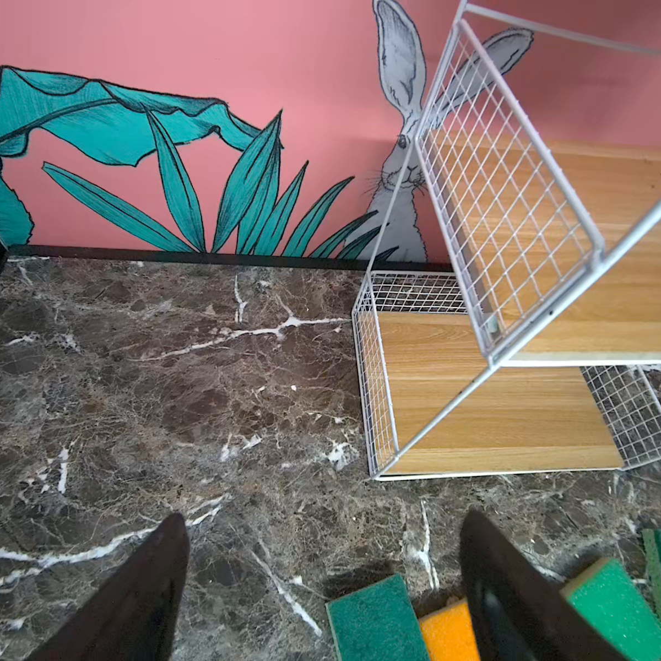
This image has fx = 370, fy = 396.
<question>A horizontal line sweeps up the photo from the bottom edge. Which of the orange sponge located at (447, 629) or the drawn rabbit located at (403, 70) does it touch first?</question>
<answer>the orange sponge</answer>
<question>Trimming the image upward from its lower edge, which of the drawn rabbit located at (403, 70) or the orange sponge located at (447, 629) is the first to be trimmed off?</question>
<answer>the orange sponge</answer>
